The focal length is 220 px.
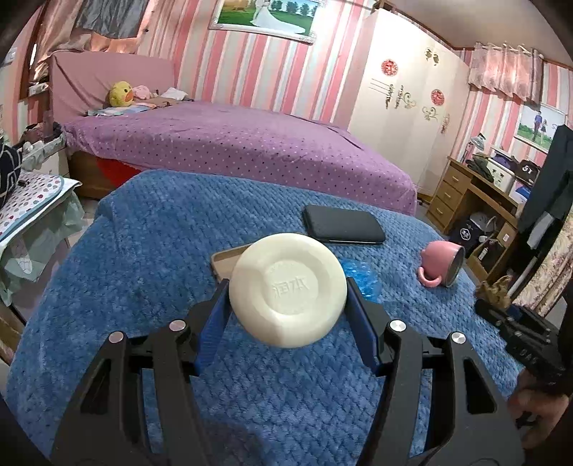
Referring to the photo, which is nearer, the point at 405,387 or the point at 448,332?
the point at 405,387

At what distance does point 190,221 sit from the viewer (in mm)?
299

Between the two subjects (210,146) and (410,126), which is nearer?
(210,146)

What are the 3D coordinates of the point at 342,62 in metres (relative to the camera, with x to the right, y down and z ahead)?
(0.705, -2.099, 2.161)

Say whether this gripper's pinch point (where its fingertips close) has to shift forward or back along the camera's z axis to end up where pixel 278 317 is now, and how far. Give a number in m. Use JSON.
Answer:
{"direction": "back", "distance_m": 0.035}

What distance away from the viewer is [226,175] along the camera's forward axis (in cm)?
93.5

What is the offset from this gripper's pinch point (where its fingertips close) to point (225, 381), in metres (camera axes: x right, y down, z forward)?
(-0.051, 0.093, 0.018)

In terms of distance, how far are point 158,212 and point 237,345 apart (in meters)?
0.23

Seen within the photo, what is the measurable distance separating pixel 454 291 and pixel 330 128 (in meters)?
1.98

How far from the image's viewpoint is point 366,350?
2.77 inches

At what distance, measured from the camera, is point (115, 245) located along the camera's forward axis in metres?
0.22

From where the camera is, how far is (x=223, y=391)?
140 mm

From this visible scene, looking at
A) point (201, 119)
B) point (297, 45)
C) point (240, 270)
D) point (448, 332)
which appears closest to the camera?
point (240, 270)

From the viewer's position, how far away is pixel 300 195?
0.43 m

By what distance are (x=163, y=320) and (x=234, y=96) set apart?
9.342ft

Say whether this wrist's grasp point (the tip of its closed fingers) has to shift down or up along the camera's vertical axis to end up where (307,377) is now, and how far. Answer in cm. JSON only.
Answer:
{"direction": "down", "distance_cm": 10.0}

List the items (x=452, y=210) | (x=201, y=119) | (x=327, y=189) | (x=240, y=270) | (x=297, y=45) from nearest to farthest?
(x=240, y=270) < (x=327, y=189) < (x=201, y=119) < (x=452, y=210) < (x=297, y=45)

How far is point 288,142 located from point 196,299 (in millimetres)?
912

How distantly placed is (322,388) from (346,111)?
8.544ft

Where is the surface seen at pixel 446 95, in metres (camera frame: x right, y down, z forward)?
(1.984, -1.648, 1.835)

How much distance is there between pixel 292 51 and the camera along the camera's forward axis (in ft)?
6.80

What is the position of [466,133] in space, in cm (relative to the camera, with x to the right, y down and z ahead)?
(237.8, -125.2, 200.1)

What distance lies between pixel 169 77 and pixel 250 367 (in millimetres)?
3028

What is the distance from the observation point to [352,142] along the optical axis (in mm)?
1474

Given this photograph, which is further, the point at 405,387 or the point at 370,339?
the point at 370,339

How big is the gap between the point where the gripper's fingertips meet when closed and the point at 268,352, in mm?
98

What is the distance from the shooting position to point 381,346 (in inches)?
2.53
